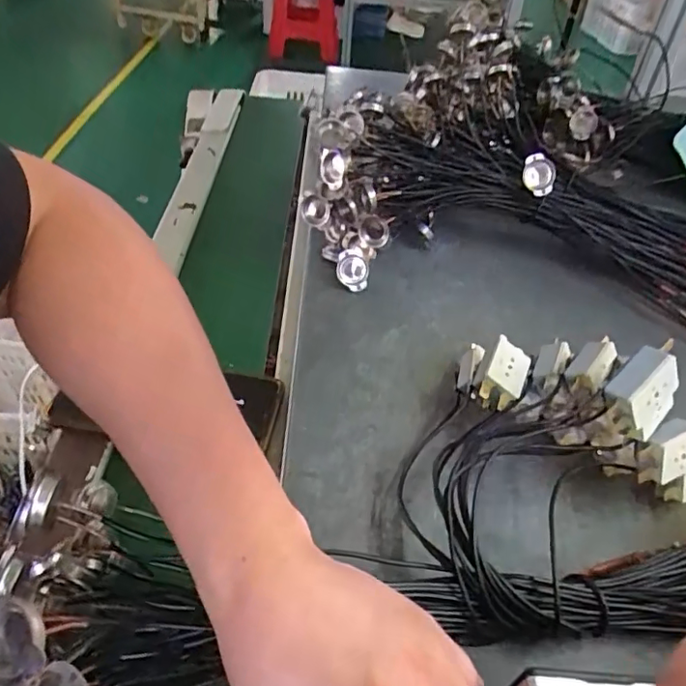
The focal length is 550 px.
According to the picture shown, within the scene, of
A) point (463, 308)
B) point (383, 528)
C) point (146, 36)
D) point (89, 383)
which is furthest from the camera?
point (146, 36)

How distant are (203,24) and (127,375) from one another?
248.2 centimetres

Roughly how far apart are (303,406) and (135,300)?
157 mm

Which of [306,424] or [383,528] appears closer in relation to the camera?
[383,528]

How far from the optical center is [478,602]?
0.28m

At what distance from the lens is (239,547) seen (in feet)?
0.73

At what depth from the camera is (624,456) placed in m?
0.34

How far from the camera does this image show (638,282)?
52.7cm

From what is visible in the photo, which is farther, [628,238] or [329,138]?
[628,238]

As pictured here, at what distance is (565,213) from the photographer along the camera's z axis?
534 mm

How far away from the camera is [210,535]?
229 millimetres

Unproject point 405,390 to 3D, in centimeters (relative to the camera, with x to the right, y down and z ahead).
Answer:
(4.7, 3.6, 41.6)

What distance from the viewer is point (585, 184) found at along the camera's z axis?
549 millimetres

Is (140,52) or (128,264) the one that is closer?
(128,264)

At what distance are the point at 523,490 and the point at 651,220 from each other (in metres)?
0.33

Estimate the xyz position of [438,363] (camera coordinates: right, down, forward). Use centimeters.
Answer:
(7.4, 1.6, 43.2)

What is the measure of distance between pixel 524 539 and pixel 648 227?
13.99 inches

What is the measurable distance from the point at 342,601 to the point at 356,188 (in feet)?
1.20

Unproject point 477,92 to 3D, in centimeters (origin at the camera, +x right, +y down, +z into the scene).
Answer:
(15.0, -27.8, 61.6)

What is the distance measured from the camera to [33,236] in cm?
26.7

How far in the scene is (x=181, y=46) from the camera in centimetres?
219.9

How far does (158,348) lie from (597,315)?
0.41m

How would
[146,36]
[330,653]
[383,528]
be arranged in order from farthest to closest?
1. [146,36]
2. [383,528]
3. [330,653]
